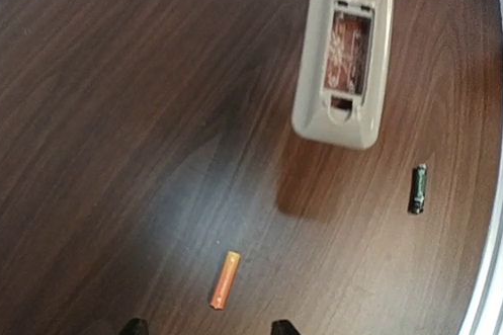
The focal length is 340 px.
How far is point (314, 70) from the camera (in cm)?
16.9
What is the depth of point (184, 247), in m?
0.256
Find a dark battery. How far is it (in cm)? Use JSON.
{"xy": [418, 181], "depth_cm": 25.5}
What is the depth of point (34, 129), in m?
0.307
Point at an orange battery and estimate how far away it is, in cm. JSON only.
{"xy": [225, 282], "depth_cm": 24.3}
